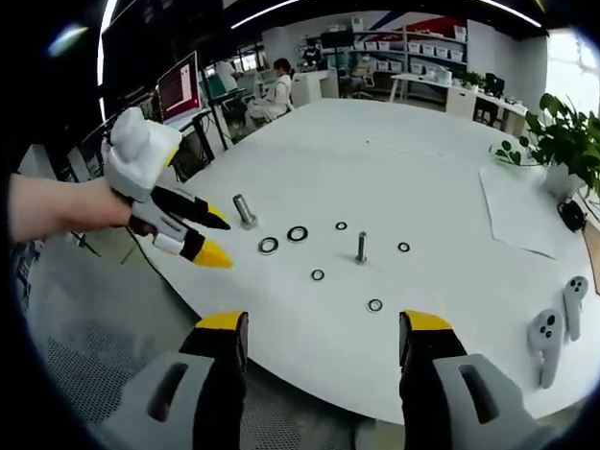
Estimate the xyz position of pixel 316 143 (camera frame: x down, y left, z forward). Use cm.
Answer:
(-25.1, -4.8, 58.9)

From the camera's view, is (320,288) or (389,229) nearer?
(320,288)

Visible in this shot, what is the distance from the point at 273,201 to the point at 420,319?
0.37 m

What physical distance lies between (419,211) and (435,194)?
0.07 m

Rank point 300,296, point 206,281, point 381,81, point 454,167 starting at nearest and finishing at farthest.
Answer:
point 300,296
point 206,281
point 454,167
point 381,81

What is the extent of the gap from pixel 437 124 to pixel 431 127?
7.0 centimetres

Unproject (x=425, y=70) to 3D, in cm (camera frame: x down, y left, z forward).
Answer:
(-392.3, -304.9, 321.7)

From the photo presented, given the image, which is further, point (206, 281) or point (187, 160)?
point (187, 160)

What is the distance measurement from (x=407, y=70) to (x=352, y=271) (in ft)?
19.12

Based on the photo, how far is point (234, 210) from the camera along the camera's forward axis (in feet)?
1.40

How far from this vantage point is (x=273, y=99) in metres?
2.08

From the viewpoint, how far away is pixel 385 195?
371 mm

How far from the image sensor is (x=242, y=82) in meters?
3.26

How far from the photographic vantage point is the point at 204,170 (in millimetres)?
631

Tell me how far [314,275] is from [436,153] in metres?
0.49

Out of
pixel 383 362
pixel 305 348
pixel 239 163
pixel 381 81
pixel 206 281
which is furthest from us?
pixel 381 81

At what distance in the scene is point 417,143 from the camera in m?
0.51

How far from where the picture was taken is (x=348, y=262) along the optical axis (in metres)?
0.29

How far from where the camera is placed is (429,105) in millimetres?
3333

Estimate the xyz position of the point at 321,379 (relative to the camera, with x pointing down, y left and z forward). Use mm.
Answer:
(177, -20, 183)

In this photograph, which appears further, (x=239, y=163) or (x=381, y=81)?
(x=381, y=81)

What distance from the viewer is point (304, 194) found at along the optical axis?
0.42 meters

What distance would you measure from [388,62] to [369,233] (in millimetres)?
5890
